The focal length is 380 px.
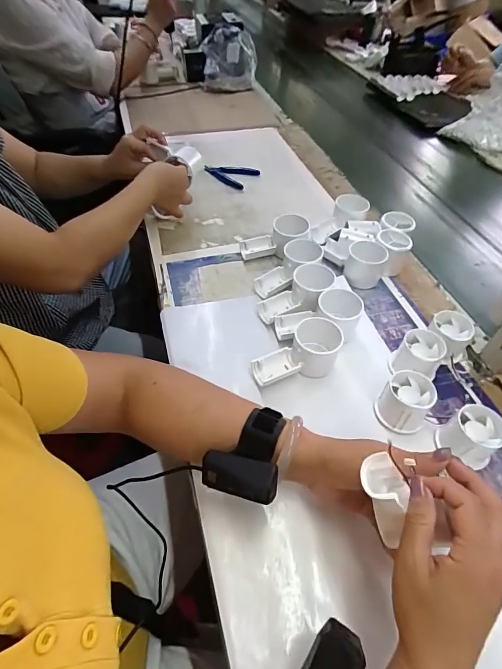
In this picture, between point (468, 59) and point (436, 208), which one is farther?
point (468, 59)

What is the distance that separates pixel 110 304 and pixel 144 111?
2.090ft

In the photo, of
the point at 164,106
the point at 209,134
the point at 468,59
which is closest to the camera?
the point at 209,134

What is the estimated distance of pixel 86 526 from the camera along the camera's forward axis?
286 mm

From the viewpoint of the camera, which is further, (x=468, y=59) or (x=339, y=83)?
(x=339, y=83)

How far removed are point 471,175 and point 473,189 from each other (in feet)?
0.13

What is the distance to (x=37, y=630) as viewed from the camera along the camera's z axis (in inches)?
8.65

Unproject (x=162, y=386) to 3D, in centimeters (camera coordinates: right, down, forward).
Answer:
(-9.0, 5.4, 39.5)

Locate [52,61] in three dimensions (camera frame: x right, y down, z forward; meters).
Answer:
(-0.504, -0.693, 0.976)

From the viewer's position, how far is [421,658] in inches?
9.52

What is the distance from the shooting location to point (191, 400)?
0.39 m

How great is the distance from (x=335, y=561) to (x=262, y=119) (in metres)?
1.03

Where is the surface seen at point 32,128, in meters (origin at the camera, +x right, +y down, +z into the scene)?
(-0.603, -0.569, 1.064)

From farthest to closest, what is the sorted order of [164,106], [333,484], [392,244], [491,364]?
[164,106], [392,244], [491,364], [333,484]

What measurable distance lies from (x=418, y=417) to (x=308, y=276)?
25.0 cm

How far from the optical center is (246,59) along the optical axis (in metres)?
1.12

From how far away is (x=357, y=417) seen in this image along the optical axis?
47.9 centimetres

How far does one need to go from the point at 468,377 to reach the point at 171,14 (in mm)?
1172

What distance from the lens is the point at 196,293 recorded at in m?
0.58

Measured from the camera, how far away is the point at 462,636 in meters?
0.24

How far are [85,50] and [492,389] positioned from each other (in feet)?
3.76

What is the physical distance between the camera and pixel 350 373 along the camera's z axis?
51.0 cm
